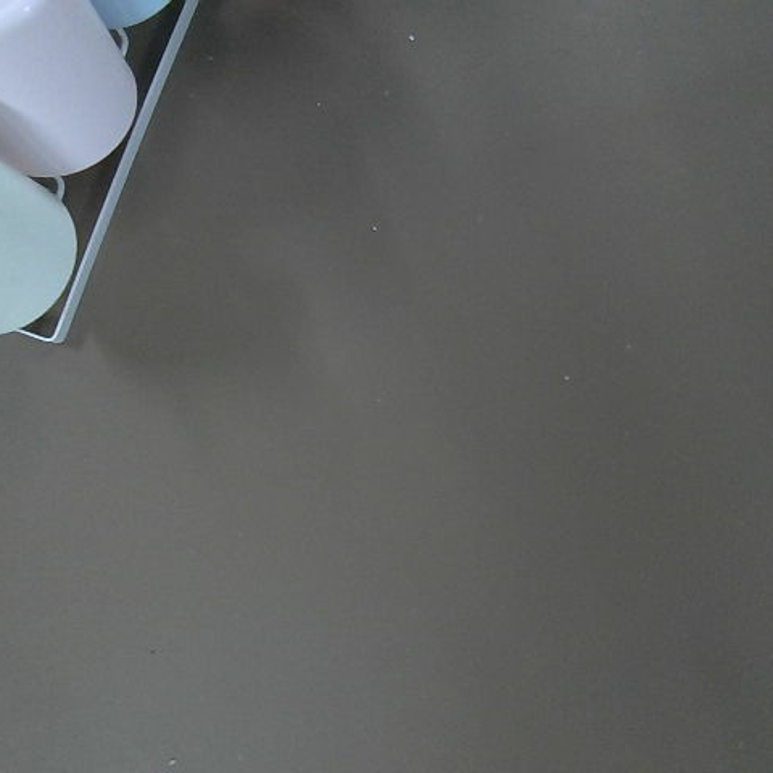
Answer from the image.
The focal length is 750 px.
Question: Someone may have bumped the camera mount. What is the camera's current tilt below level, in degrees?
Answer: 82

